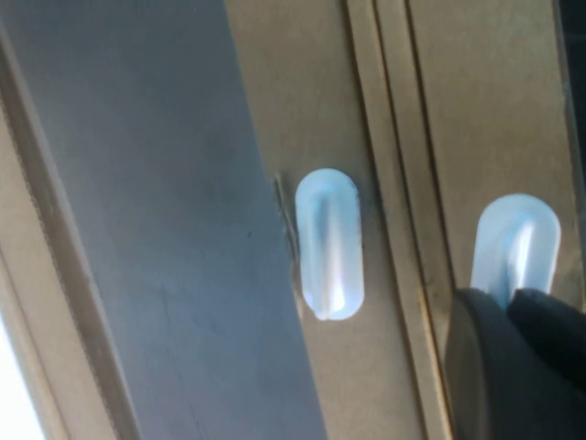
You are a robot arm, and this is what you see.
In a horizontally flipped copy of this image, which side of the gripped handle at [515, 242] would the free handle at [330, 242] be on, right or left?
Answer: right
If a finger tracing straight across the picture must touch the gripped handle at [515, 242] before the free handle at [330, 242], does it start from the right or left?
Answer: right
